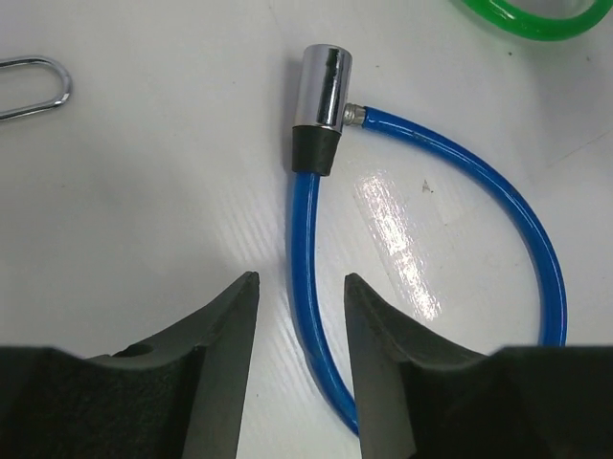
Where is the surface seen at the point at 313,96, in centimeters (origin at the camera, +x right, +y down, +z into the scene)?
(0.2, -6.6, 17.6)

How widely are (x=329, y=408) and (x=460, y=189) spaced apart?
0.488ft

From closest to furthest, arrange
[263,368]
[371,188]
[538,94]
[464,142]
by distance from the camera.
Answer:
[263,368] < [371,188] < [464,142] < [538,94]

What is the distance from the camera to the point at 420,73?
219 mm

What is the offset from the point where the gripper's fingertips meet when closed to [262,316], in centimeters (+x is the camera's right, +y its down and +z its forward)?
(-2.0, 2.3, 3.9)

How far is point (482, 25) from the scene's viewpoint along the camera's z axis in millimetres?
234

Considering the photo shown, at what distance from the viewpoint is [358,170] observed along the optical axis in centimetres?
20.6

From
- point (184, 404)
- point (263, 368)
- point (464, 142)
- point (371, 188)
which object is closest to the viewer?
point (184, 404)

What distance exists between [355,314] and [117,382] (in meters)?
0.090

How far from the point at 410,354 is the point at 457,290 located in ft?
0.556

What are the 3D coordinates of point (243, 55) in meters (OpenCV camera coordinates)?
(-0.033, -0.090, 0.186)

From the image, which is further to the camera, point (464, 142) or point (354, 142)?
point (464, 142)

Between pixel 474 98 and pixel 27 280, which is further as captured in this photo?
pixel 474 98

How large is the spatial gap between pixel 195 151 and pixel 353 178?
84 millimetres

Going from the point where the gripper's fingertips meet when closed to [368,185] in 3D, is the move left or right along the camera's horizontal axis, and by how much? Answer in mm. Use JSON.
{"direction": "right", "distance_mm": 37}

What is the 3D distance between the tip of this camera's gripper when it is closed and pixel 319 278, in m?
0.049

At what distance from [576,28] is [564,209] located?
11.9 cm

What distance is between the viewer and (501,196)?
232 mm

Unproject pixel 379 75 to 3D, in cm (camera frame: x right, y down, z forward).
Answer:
(4.0, -9.1, 21.1)

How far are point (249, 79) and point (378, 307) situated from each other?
13.7 centimetres

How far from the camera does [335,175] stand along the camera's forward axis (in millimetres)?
201

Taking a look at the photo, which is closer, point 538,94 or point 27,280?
point 27,280

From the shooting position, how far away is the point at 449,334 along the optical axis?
0.224 m

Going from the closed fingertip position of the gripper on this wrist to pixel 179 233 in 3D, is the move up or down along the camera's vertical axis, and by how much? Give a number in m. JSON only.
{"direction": "up", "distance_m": 0.019}

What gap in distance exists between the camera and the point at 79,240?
0.533 feet

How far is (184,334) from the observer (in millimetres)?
85

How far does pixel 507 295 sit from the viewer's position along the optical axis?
23.9 cm
